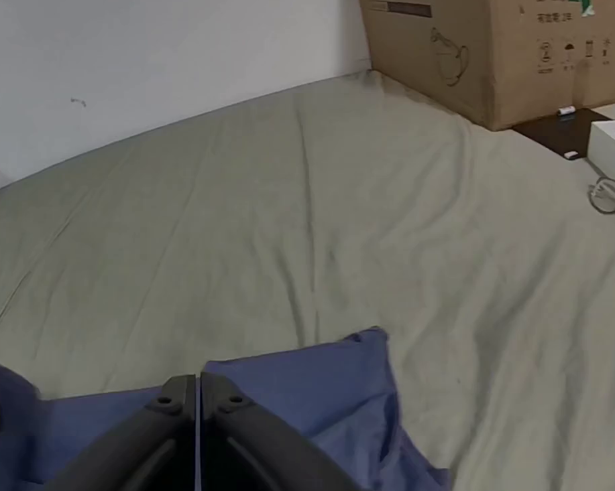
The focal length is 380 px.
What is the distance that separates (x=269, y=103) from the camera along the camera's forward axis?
39.81 inches

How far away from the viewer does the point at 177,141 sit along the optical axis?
908mm

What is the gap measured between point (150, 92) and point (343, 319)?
37.13 inches

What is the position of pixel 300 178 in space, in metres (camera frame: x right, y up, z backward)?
(-0.011, 0.113, -0.643)

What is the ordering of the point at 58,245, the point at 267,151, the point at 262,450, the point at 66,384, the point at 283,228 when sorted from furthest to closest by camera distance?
the point at 267,151
the point at 58,245
the point at 283,228
the point at 66,384
the point at 262,450

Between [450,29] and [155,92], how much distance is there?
2.703 feet

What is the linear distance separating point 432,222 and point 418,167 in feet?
0.49

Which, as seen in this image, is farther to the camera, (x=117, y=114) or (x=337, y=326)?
(x=117, y=114)

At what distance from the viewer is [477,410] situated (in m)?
0.30

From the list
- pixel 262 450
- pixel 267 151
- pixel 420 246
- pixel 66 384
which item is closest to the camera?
pixel 262 450

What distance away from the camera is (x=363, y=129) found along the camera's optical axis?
767 mm

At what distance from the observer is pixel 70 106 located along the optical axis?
0.94 metres

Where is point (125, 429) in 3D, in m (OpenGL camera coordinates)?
(-0.038, -0.043, -0.073)

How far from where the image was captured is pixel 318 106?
3.029 ft

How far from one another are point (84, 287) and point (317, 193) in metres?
0.39

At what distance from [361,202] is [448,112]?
391mm

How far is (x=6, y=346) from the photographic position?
0.40 meters

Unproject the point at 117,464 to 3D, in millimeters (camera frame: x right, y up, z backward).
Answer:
(-34, -45, -61)

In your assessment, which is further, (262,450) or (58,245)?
(58,245)

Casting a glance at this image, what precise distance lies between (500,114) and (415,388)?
58.6cm

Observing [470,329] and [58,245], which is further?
[58,245]

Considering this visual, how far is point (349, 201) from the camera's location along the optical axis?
567 mm

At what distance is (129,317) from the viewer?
434 millimetres
